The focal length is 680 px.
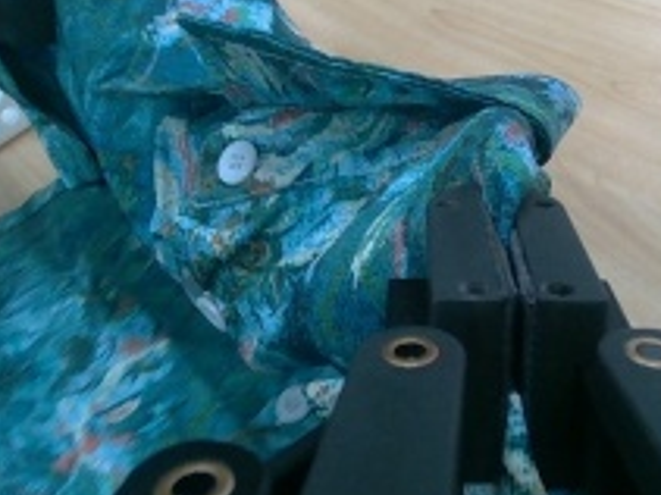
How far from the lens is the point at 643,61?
0.289 m

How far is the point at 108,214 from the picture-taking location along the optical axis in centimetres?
34.5

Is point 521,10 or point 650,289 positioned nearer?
point 650,289

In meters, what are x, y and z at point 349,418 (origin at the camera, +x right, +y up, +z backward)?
(0.002, -0.015, -0.063)

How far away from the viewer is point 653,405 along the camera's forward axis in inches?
2.36

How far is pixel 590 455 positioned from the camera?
73 mm

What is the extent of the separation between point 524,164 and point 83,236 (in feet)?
0.879

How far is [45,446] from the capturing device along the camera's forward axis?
0.266 metres

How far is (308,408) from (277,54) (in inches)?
4.52

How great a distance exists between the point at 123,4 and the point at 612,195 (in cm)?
18.6

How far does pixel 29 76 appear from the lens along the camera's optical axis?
271 millimetres

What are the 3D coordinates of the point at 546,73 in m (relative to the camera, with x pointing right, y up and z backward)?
(0.102, 0.082, -0.306)

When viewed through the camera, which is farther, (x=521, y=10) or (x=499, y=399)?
(x=521, y=10)

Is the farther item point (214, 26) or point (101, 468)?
point (101, 468)

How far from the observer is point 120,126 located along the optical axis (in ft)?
0.776

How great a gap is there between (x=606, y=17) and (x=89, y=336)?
0.278 meters

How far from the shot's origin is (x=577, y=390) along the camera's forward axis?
3.00 inches
